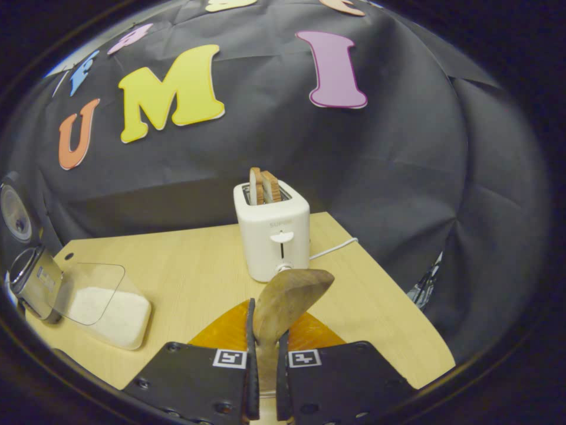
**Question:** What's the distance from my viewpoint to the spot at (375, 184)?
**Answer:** Roughly 517 mm

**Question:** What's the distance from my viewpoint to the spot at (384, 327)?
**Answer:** Roughly 221 mm

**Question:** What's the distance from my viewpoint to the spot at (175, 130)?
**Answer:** Roughly 423 mm

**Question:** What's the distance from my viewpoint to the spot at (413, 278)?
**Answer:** Roughly 558 mm

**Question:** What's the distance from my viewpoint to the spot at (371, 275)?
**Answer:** Roughly 341 mm

